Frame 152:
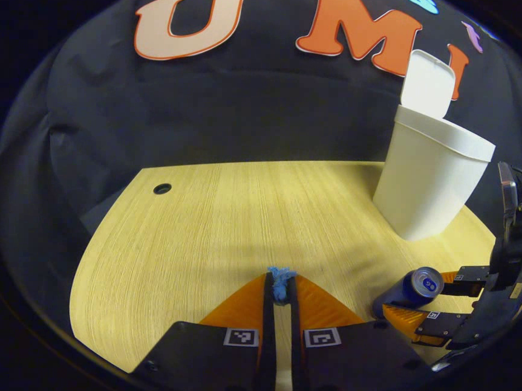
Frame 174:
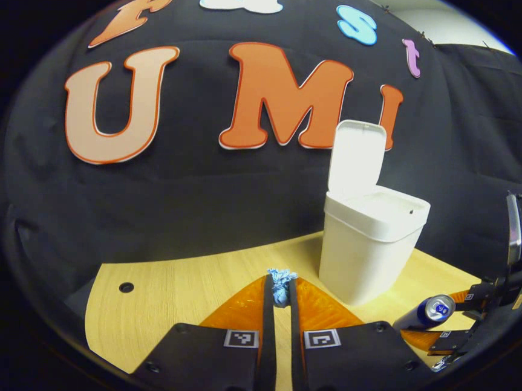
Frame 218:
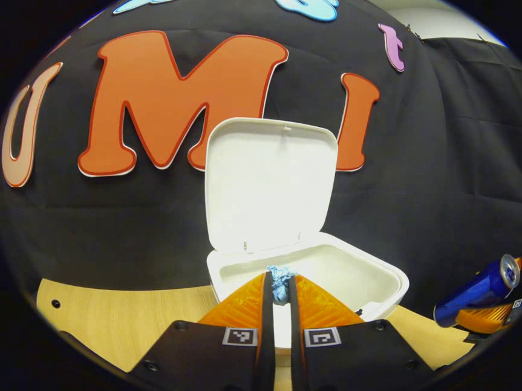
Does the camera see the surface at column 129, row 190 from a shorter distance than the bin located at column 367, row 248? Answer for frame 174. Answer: Nope
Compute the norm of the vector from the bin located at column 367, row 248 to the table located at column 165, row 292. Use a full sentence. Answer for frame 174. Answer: The real-world distance between the bin located at column 367, row 248 and the table located at column 165, row 292 is approximately 50.0 centimetres.
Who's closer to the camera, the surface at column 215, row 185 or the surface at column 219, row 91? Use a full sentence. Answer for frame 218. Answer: The nearer to the camera, of the surface at column 215, row 185 and the surface at column 219, row 91, is the surface at column 215, row 185.
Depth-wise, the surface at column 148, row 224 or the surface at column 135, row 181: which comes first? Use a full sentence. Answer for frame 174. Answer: Between the surface at column 148, row 224 and the surface at column 135, row 181, the lens is nearest to the surface at column 135, row 181.
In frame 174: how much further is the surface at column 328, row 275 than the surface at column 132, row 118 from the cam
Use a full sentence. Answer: The difference in camera distance, the surface at column 328, row 275 minus the surface at column 132, row 118, is 12.1 centimetres.
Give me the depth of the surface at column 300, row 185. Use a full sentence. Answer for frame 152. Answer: The camera sees the surface at column 300, row 185 at a depth of 48.9 centimetres.
